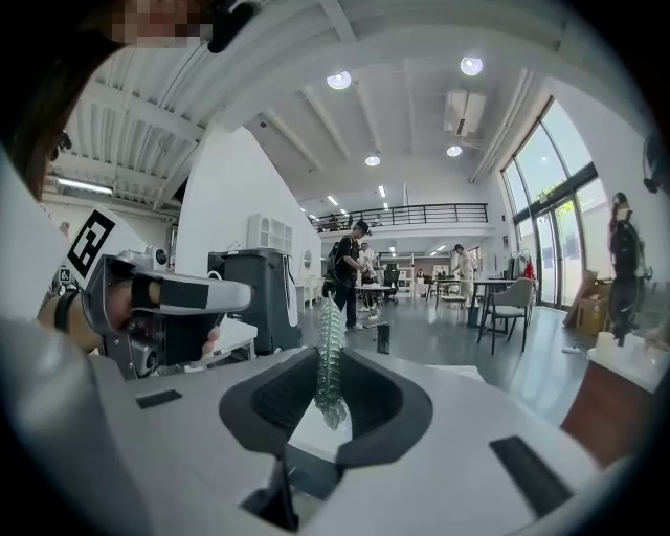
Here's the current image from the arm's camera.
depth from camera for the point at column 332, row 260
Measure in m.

2.24 m

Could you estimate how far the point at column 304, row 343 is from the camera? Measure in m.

1.83 m

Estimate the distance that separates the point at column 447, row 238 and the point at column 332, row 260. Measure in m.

5.30 m

